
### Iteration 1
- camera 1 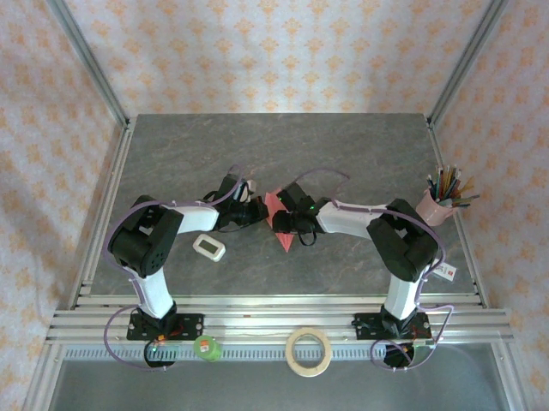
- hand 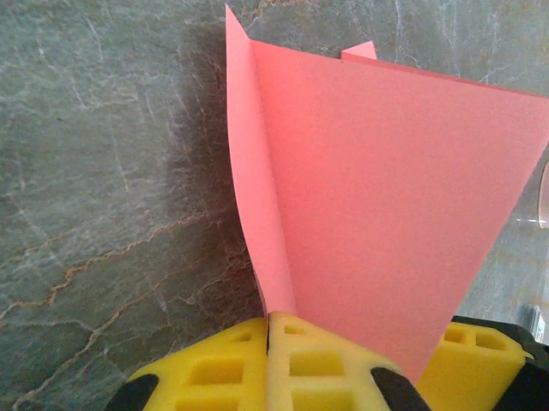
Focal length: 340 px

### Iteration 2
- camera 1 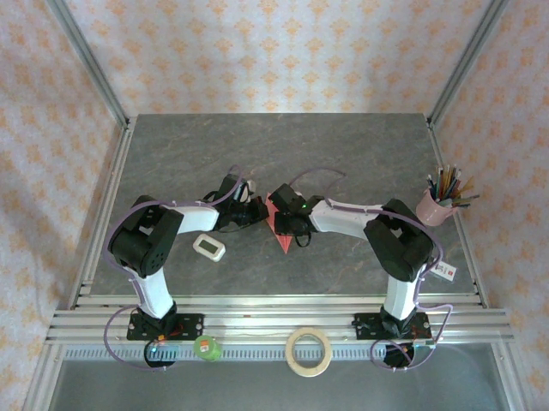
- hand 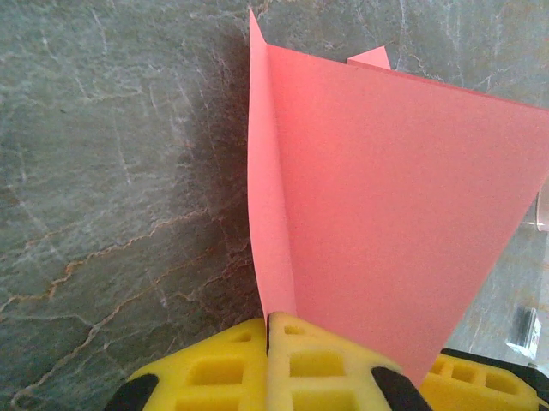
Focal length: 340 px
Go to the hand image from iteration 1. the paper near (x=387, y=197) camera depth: 96 mm
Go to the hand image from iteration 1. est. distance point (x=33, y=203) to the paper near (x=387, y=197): 86 mm
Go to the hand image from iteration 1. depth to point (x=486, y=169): 88 mm
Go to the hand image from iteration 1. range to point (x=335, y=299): 108 mm
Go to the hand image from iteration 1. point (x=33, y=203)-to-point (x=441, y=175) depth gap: 23 mm
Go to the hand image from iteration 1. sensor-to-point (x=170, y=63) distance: 85 mm
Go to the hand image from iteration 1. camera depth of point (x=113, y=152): 77 mm
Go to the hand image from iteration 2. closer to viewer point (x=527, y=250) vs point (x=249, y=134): Point (x=249, y=134)
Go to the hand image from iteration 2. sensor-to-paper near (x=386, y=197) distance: 99 mm
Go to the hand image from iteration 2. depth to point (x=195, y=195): 92 mm
